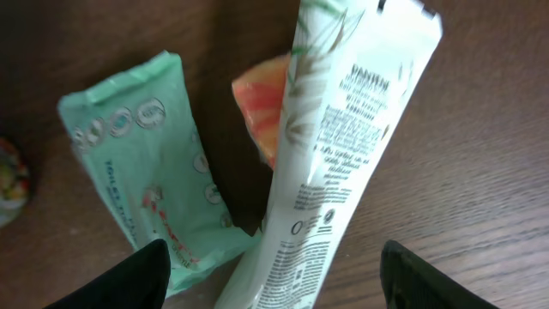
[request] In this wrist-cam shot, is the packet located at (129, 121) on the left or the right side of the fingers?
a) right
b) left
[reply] b) left
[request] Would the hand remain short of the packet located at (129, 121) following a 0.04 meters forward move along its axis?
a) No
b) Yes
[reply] b) Yes
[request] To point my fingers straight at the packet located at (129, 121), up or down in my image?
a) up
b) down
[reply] a) up
